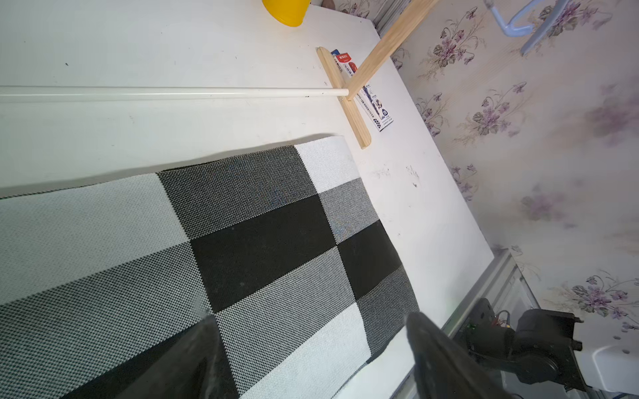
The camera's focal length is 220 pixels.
<question>Which would the camera see as farther away: pixel (453, 146) or pixel (373, 362)?</question>
<answer>pixel (453, 146)</answer>
<question>camera to pixel (376, 357) distance pls
(in centimeters)</question>
<answer>30.8 cm.</answer>
<question>need distance pixel (514, 94) to pixel (263, 148)
(in centimeters)</question>
<answer>They're about 61.2 cm apart.</answer>
<question>Give an estimate of the distance between pixel (381, 272) and pixel (509, 206). (in centimeters)</question>
<answer>Looks like 48.9 cm.</answer>
<question>Can you estimate how far pixel (376, 357) is from pixel (373, 362)? (in centimeters)</question>
<answer>Around 1.4 cm.</answer>
<question>Pixel (514, 94) and pixel (263, 148): which is further from the camera?</question>
<answer>Pixel (514, 94) lies farther out.</answer>
